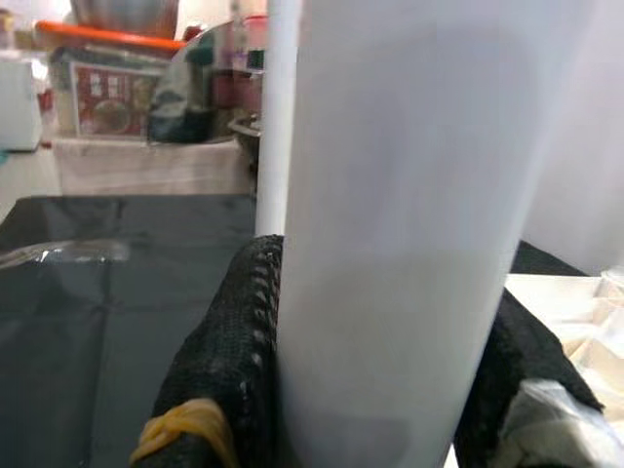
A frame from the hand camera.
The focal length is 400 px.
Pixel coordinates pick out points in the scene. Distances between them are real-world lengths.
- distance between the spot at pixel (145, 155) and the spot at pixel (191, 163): 122 mm
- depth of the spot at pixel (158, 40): 1008 mm
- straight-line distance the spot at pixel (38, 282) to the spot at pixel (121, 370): 165 mm
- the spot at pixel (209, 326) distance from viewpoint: 61 mm
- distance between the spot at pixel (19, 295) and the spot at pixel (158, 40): 848 mm
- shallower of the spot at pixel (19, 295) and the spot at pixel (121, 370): the spot at pixel (121, 370)
